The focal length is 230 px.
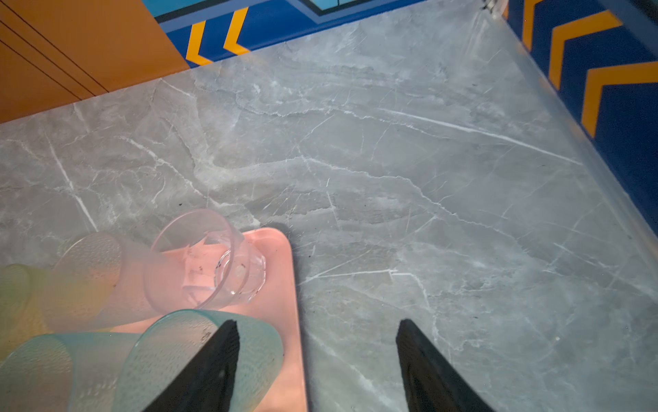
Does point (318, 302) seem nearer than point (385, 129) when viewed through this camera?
Yes

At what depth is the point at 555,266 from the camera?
220 mm

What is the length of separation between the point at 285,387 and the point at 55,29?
2.131ft

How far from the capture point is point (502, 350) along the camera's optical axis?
0.671 ft

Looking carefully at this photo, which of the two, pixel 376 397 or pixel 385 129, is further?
pixel 385 129

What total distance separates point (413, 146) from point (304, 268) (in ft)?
0.650

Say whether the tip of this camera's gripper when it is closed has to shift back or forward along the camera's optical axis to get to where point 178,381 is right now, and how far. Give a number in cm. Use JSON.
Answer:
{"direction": "back", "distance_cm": 2.9}

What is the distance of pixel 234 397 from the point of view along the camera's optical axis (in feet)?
0.456

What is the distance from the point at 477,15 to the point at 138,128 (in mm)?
602

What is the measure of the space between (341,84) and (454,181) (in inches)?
8.49

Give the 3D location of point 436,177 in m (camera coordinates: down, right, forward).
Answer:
(-0.027, 0.138, 0.276)

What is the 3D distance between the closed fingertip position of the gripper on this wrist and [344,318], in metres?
0.157

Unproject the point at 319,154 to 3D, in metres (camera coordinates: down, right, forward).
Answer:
(-0.061, -0.003, 0.322)

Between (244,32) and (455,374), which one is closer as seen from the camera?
(455,374)

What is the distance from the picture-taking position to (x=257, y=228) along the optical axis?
0.974 ft

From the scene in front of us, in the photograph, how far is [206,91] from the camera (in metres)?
0.422

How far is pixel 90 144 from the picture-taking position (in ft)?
1.402

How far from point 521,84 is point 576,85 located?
85 mm

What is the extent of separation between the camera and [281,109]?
1.207 feet

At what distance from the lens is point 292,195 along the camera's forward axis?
30.5 centimetres

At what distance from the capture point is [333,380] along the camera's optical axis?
220 mm

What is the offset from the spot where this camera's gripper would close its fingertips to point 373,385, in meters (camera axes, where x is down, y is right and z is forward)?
(0.108, 0.047, 0.118)

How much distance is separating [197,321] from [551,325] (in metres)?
0.291

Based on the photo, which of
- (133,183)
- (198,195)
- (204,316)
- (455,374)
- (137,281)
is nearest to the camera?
(455,374)

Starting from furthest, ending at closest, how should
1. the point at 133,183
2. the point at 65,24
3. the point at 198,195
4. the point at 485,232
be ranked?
the point at 65,24, the point at 133,183, the point at 198,195, the point at 485,232

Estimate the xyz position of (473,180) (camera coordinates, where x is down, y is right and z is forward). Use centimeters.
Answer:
(-2.3, 17.6, 26.7)

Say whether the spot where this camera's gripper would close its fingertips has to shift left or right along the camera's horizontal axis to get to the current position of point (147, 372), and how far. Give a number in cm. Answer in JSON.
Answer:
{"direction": "left", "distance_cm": 10.9}
